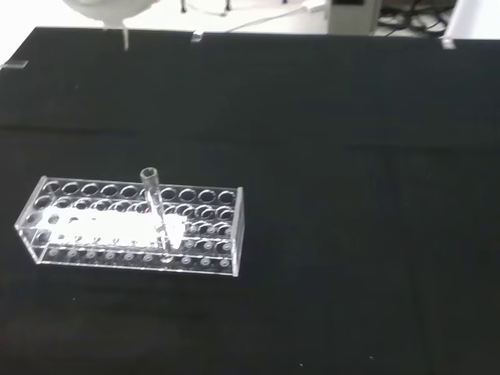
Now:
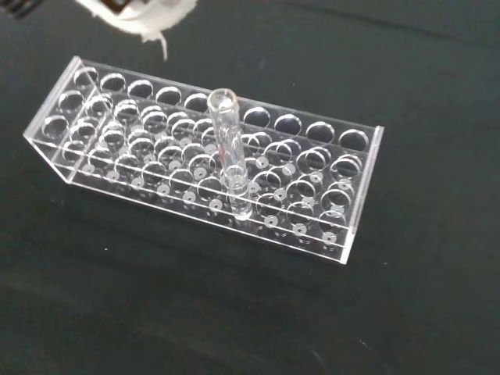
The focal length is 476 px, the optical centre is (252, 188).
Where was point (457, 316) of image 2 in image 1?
[306, 291]
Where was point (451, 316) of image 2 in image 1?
[303, 292]
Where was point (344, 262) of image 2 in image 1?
[236, 275]
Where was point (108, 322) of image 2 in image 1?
[82, 341]
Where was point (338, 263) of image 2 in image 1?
[232, 276]
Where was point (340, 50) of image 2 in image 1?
[215, 157]
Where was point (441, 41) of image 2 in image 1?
[276, 146]
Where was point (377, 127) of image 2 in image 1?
[239, 187]
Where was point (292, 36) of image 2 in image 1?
[184, 153]
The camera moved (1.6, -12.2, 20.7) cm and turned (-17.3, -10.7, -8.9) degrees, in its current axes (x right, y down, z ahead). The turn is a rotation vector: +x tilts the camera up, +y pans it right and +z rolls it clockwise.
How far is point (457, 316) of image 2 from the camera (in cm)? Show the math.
In image 1: (306, 291)
Lens distortion: small
Without the rotation = (306, 291) rotated by (17.3, 10.7, 8.9) degrees = (391, 161)
Shift in y = 161 - 316 = -155 px
Pixels from centre = 161 - 188 = -27 px
Depth = (focal length * move down - pixels from centre * move ahead) / shift = (476 * (-12.2) - (-27) * 20.7) / (-155) = (-5807.2 - (-558.9)) / (-155) = -5248.3 / (-155) = 33.9 cm
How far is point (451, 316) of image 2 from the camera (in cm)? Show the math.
In image 1: (303, 292)
Lens distortion: small
Without the rotation = (303, 292) rotated by (17.3, 10.7, 8.9) degrees = (388, 162)
Shift in y = 162 - 316 = -154 px
Pixels from centre = 162 - 188 = -26 px
Depth = (focal length * move down - pixels from centre * move ahead) / shift = (476 * (-12.2) - (-26) * 20.7) / (-154) = (-5807.2 - (-538.2)) / (-154) = -5269 / (-154) = 34.2 cm
